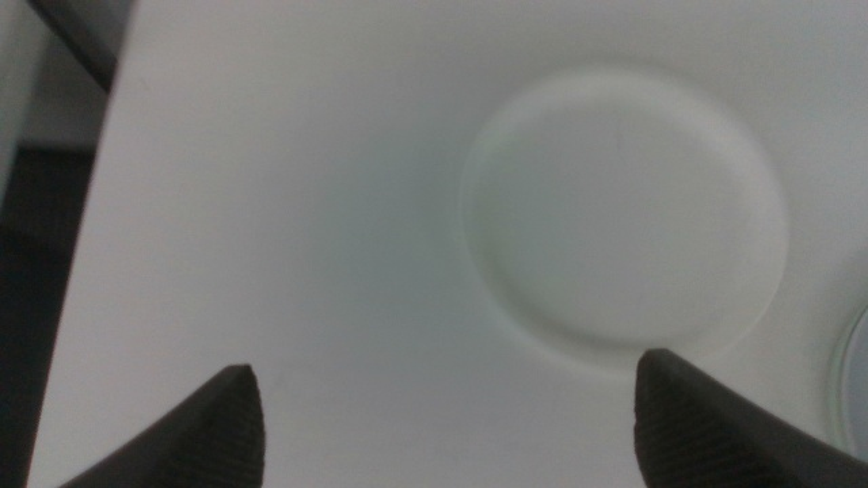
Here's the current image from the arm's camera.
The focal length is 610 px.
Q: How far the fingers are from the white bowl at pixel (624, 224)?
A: 27.0 centimeters
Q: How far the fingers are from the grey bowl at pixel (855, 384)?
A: 32.1 centimeters
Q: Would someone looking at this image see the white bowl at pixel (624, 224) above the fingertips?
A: yes
